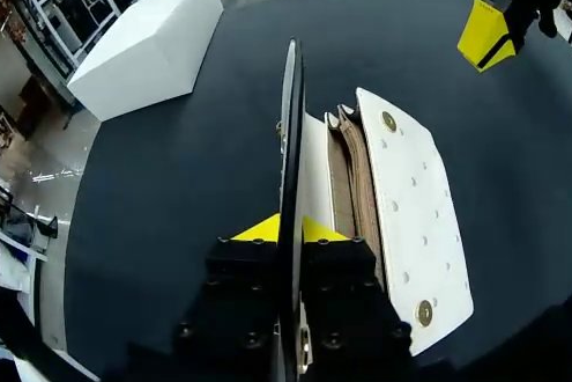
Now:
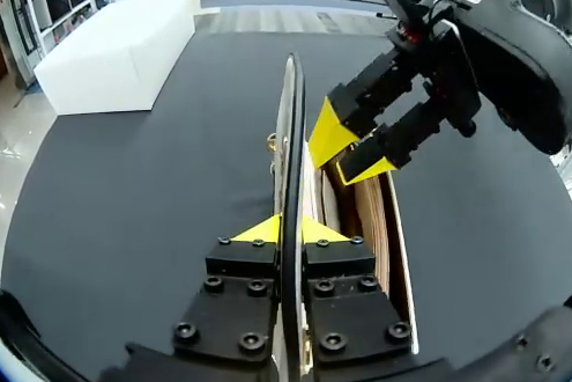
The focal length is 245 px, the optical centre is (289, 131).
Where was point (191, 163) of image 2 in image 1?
[239, 137]
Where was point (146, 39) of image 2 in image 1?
[170, 25]
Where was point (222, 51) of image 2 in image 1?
[255, 20]
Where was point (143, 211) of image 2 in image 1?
[195, 195]
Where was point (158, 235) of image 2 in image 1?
[213, 218]
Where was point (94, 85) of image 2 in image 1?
[128, 83]
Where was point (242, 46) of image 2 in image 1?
[274, 12]
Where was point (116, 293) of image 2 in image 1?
[173, 285]
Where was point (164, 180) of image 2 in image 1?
[214, 159]
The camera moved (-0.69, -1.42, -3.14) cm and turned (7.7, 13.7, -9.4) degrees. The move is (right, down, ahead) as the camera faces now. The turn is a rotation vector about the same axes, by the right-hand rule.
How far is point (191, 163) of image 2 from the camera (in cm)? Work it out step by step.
In image 1: (239, 137)
Lens distortion: too large to triangulate
Depth ≈ 36.0 cm
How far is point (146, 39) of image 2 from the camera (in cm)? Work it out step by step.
In image 1: (170, 25)
Lens distortion: too large to triangulate
Depth ≈ 38.8 cm
